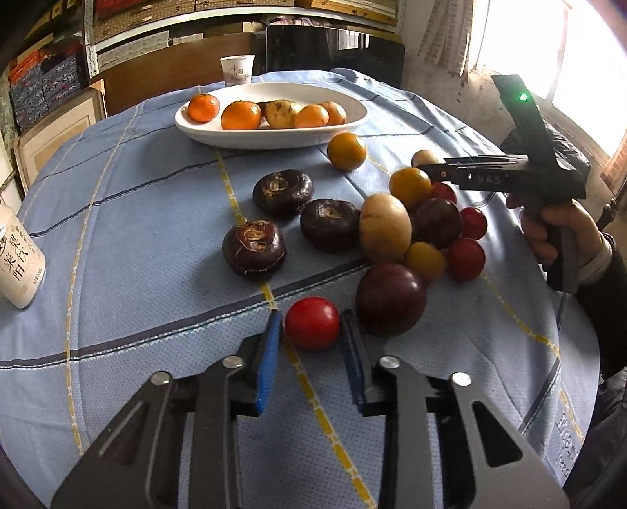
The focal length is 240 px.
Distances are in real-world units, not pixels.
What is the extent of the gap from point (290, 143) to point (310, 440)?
0.231 meters

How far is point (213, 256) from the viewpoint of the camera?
0.504ft

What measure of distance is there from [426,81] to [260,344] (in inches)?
72.30

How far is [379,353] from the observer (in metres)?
0.082

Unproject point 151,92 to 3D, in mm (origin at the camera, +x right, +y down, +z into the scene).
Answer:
(-789, -823, 783)

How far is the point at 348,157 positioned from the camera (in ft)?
0.673

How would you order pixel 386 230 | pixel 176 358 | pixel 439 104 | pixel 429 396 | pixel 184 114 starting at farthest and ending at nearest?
pixel 439 104 > pixel 184 114 > pixel 386 230 > pixel 176 358 > pixel 429 396

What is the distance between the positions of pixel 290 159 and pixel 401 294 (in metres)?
0.180

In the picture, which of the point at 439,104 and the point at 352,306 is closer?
the point at 352,306

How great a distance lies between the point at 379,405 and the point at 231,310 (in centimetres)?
9.8

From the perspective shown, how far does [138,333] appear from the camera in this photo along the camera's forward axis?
0.374 ft

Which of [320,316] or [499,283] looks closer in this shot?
[320,316]

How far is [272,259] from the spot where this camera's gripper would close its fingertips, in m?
0.040

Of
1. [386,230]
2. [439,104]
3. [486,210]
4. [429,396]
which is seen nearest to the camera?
[429,396]

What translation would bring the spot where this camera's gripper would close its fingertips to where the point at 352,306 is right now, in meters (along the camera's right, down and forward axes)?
(0.025, -0.006, 0.010)

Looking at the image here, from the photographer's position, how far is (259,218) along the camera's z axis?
0.177m

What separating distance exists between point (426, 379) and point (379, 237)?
89 millimetres

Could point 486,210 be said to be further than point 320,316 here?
Yes

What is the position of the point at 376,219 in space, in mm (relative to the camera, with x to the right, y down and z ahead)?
(39, -23, 138)

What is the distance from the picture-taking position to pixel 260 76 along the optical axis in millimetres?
473

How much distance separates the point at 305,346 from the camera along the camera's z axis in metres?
0.113

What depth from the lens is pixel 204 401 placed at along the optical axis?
54 millimetres

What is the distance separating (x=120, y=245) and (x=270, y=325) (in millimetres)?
148

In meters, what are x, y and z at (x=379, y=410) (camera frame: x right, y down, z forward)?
(0.022, 0.048, 0.062)

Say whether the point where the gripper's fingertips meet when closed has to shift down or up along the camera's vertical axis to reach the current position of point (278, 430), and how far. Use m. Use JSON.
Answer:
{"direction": "down", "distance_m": 0.048}

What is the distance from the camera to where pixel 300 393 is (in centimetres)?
10.6

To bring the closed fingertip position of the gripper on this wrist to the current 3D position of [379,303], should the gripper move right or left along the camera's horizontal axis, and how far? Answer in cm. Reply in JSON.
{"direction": "right", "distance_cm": 3.4}
